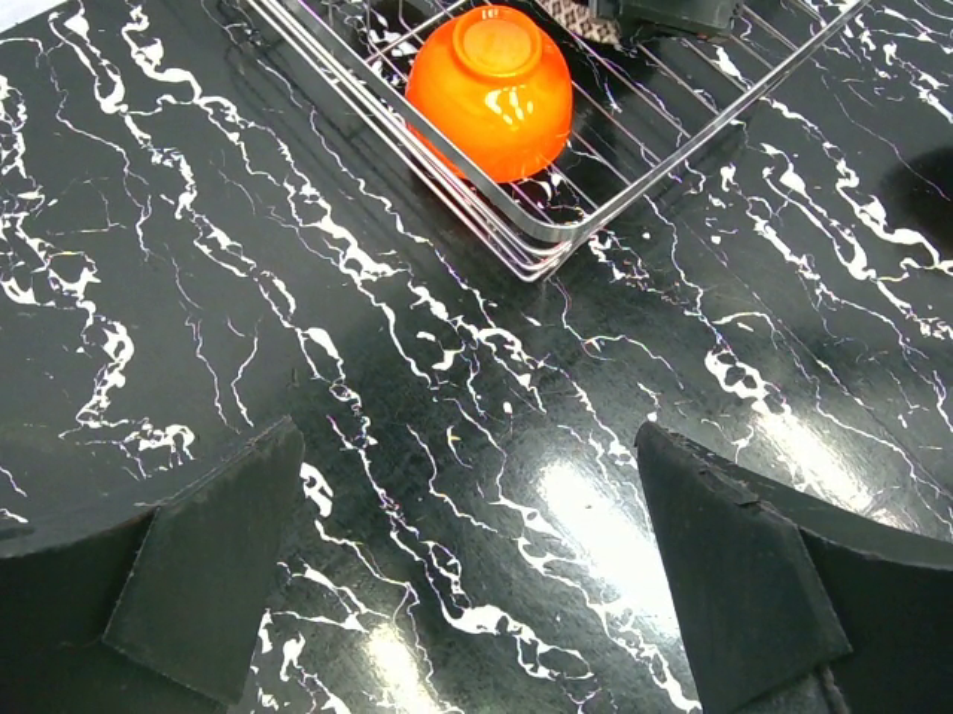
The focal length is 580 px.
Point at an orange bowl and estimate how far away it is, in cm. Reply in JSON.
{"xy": [492, 82], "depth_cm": 32.5}
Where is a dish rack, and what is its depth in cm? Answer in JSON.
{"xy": [652, 100], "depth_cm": 43.1}
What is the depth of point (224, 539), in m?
0.10
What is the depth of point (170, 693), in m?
0.09
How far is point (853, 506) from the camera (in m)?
0.35
